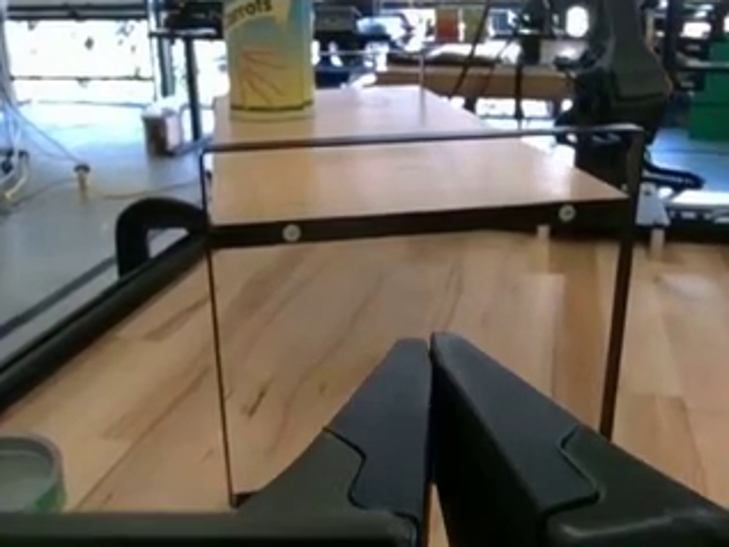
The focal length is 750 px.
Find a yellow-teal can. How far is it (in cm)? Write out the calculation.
Location: (265, 10)
Edges: (229, 52), (312, 49)
Span in the image = √((312 − 229)² + (52 − 49)²) = 83 px
Physical span ≈ 6.0 cm
Distance = focal length × physical span ÷ span in the image = 750 × 6.0 ÷ 83 = 54.2 cm
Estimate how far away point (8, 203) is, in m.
3.838
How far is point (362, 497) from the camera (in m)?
0.061
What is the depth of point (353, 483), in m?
0.063
